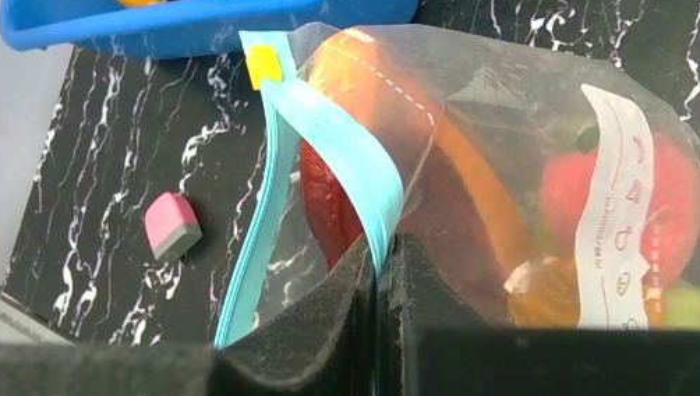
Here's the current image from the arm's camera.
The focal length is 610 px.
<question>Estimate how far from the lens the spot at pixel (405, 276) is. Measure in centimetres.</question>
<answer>11.4 centimetres.</answer>
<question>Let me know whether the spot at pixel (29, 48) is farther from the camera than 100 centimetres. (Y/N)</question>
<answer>N</answer>
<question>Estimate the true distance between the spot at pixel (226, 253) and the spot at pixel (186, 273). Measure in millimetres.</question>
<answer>It's about 51 millimetres.</answer>
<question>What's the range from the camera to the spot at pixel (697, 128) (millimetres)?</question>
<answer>That's 327 millimetres.</answer>
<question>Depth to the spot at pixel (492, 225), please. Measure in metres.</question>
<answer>Maybe 0.175 metres.</answer>
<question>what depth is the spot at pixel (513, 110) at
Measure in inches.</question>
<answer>Approximately 7.3 inches.</answer>
